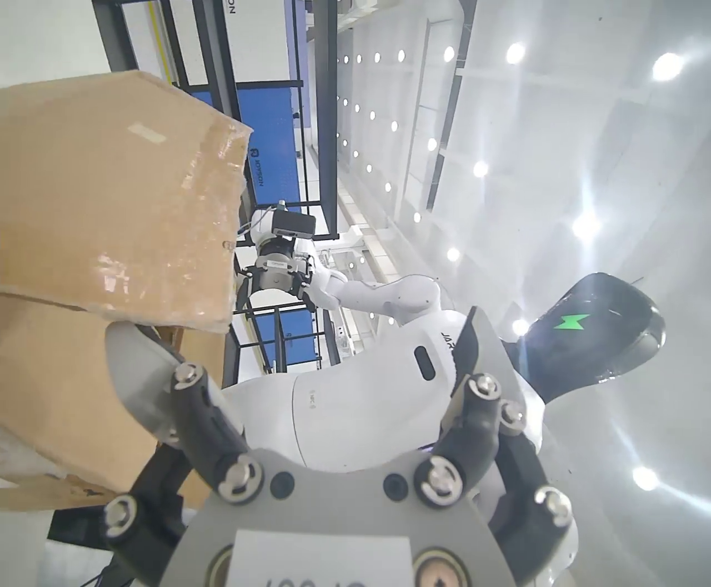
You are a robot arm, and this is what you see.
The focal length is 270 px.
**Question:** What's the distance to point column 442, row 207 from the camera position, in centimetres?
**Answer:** Looks like 533.1cm.

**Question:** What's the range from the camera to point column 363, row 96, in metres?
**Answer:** 5.768m.

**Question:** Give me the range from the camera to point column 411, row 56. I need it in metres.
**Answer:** About 4.668m.

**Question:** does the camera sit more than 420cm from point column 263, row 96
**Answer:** no

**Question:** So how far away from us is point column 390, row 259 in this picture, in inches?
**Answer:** Roughly 238.8in.

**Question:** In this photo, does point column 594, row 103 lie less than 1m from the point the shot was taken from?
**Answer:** no

